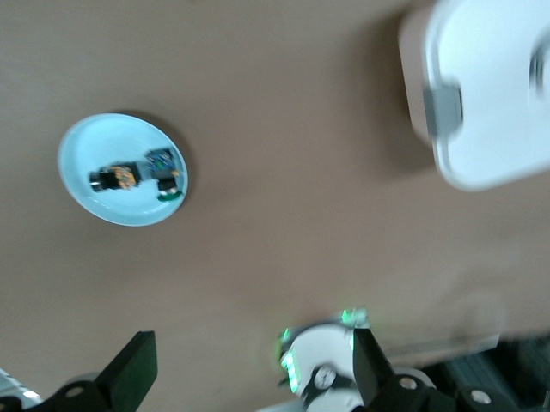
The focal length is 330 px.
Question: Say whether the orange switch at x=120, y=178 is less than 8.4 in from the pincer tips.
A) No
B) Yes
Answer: A

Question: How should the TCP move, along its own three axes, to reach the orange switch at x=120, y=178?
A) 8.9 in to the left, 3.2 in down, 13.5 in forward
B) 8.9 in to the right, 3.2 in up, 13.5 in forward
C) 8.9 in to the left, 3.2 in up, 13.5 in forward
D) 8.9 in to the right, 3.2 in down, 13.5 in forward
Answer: C

